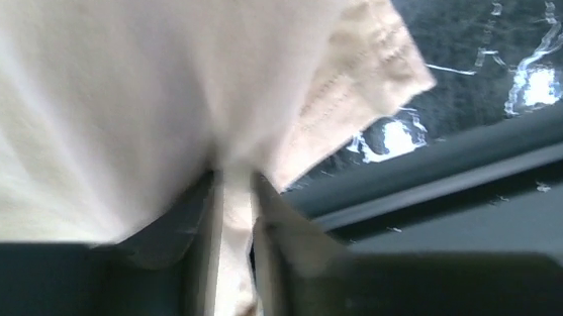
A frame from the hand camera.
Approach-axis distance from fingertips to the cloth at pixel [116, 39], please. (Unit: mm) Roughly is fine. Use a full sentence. The forward offset of the cloth at pixel [116, 39] from the gripper's fingertips along the approach axis is 10 mm.
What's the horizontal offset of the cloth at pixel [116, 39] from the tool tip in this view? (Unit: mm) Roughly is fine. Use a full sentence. The TCP must translate sideways to align with the cloth at pixel [116, 39], by 33 mm to the left.
